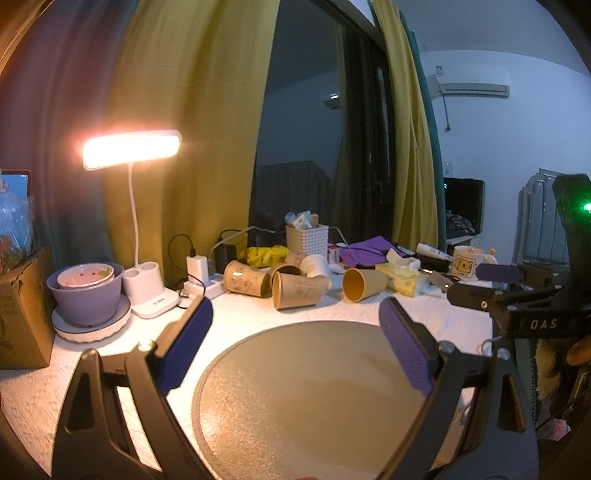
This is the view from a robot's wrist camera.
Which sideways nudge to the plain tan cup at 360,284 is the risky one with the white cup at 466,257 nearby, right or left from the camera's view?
Right
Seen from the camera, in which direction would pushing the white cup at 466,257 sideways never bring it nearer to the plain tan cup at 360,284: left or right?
Right
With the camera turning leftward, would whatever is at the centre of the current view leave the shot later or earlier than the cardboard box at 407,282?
Later
